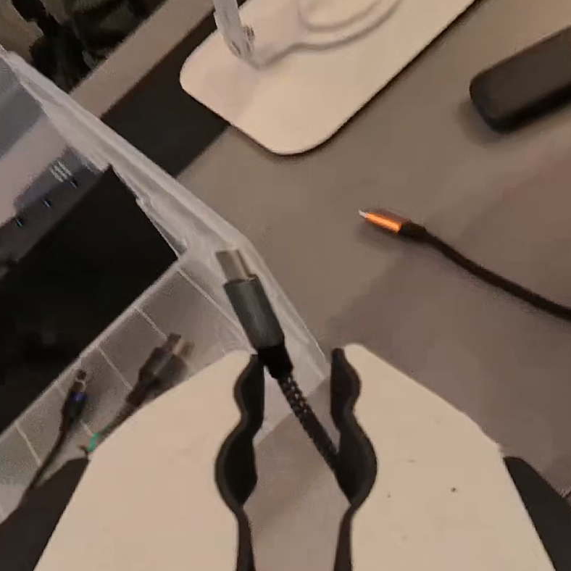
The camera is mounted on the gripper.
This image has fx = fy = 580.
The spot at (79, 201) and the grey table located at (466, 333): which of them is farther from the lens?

spot at (79, 201)

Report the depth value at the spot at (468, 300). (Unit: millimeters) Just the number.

282

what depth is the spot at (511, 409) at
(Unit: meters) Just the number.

0.243

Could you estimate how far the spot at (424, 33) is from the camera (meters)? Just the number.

0.394

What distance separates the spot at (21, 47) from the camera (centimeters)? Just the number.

248.3

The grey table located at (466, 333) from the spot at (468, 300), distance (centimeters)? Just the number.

1.8

